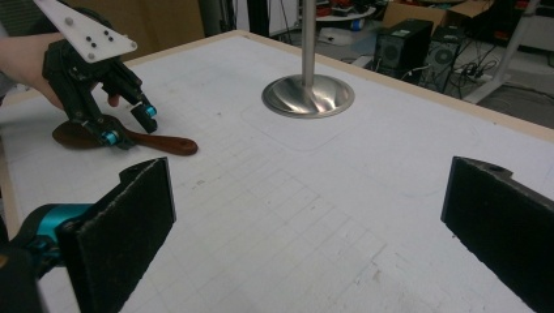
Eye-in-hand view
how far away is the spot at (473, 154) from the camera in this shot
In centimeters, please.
32.7 cm.
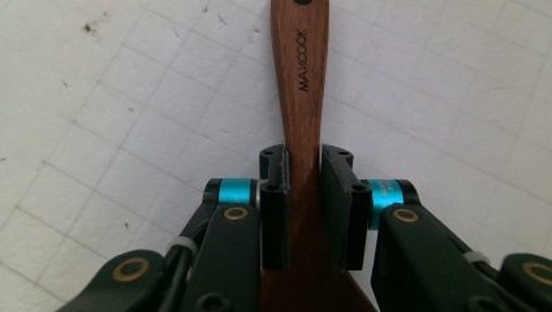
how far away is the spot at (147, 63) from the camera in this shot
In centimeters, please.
12.3 cm.
